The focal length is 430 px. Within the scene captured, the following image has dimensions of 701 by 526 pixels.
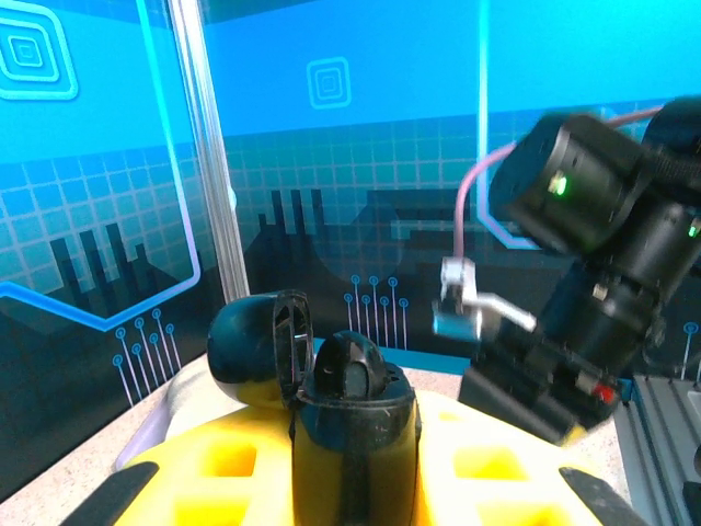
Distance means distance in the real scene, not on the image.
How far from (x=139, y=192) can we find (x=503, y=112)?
1.916 ft

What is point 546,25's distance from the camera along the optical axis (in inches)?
21.86

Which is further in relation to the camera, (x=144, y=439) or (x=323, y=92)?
(x=323, y=92)

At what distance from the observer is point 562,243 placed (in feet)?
0.81

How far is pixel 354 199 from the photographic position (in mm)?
748

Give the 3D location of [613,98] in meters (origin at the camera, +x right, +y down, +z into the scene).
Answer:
(0.345, -0.215, 0.552)

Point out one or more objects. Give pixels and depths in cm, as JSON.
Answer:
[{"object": "black earbud", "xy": [356, 376], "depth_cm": 6.8}, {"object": "black charging case", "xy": [353, 439], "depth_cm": 6.1}]

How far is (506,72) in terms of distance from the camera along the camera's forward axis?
1.941ft

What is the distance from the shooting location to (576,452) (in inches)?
20.43

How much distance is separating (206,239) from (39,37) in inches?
15.77

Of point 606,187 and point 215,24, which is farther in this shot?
point 215,24

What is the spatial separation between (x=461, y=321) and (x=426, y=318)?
0.47m

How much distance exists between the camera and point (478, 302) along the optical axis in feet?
1.00

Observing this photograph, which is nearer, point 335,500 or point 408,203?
point 335,500

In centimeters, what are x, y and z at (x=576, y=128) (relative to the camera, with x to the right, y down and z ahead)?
(12.2, -7.2, 22.8)

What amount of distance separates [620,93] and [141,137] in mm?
711

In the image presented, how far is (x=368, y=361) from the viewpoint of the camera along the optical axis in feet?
0.23

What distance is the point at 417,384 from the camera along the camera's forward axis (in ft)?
2.24
